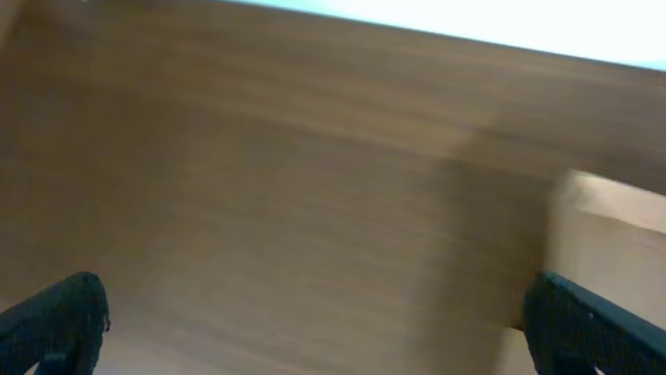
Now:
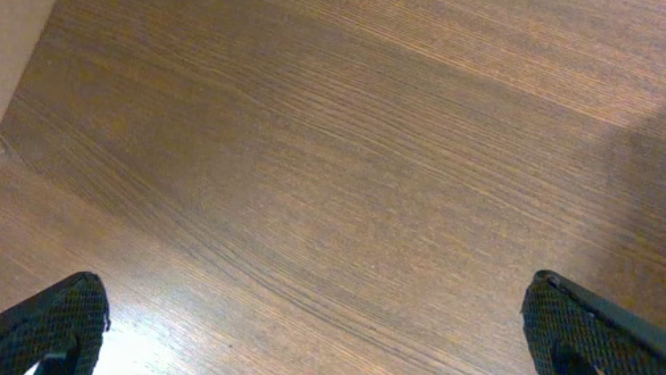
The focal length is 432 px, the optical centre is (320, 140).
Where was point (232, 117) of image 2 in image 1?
[131, 197]
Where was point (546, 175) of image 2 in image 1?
[395, 205]
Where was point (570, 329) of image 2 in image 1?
on the gripper
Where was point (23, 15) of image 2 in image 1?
out of view
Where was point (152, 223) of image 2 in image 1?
hidden
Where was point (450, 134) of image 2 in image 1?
[316, 183]
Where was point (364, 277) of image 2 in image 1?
[259, 320]
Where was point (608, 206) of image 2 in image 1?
[445, 221]
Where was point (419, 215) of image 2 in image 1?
[299, 256]
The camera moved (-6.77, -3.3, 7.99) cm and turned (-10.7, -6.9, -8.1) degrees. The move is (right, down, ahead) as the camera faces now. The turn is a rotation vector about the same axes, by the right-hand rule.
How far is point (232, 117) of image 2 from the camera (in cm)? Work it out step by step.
Match in image 1: (131, 197)
Lens distortion: small
With the camera's turn undone = (131, 197) rotated by (10.7, 6.9, 8.1) degrees = (190, 93)
Disparity in x = 190 - 232 = -42 px
Pixels from centre = 190 - 320 = -130 px
Depth = (focal length × move right - pixels from centre × move ahead) / disparity = (432 × (-6.77) - (-130) × 7.99) / (-42) = (-2924.64 - (-1038.7)) / (-42) = -1885.94 / (-42) = 44.9 cm
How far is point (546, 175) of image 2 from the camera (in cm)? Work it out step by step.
Match in image 1: (395, 205)
Lens distortion: small
With the camera's turn undone = (395, 205) rotated by (10.7, 6.9, 8.1) degrees = (444, 138)
Disparity in x = 444 - 546 = -102 px
Pixels from centre = 444 - 320 = 124 px
Depth = (focal length × move right - pixels from centre × move ahead) / disparity = (432 × (-6.77) - 124 × 7.99) / (-102) = (-2924.64 - 990.76) / (-102) = -3915.4 / (-102) = 38.4 cm
